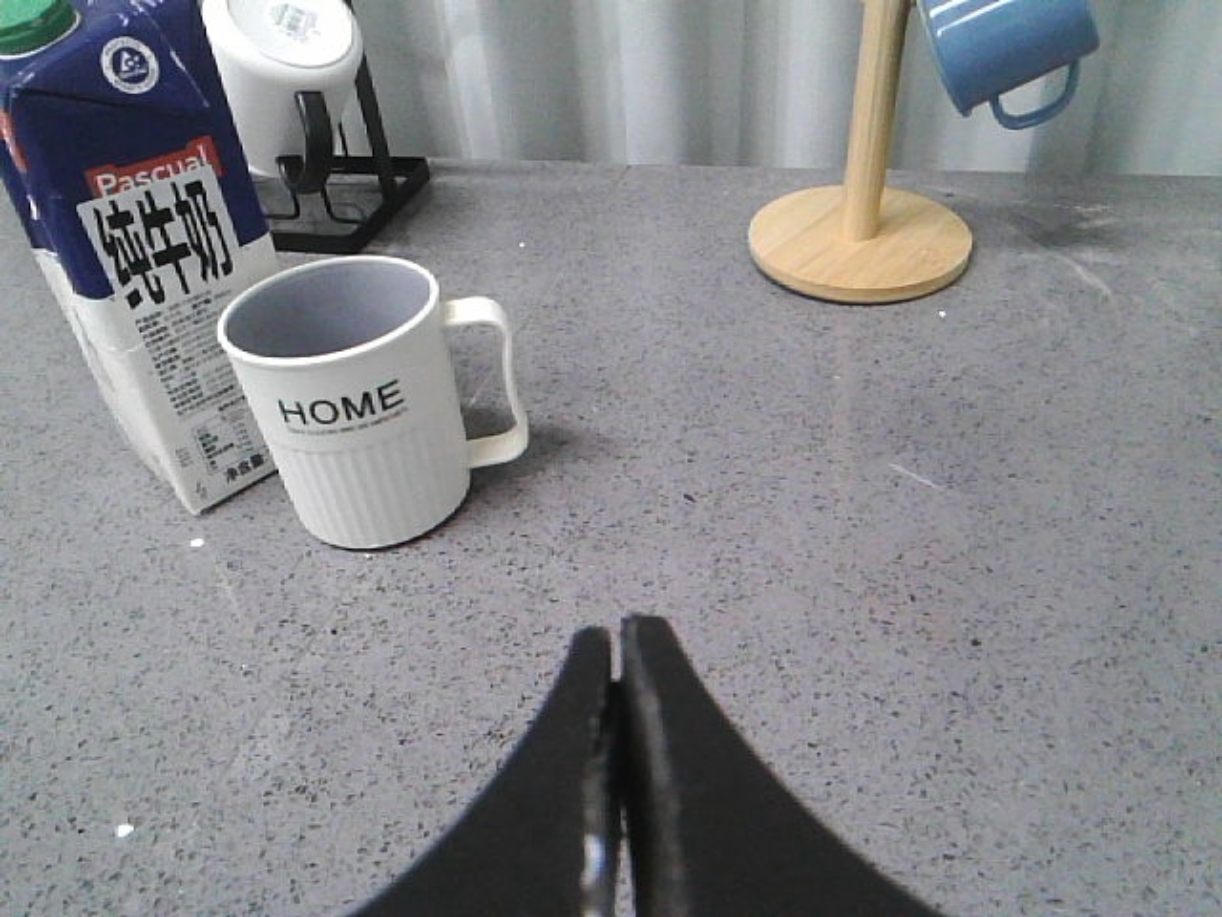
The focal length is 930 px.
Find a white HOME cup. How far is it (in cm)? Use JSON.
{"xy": [365, 407], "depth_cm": 34.1}
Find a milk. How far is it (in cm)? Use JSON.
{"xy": [138, 247], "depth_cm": 34.4}
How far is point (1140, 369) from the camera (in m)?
0.443
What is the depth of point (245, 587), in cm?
37.8
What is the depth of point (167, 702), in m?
0.335
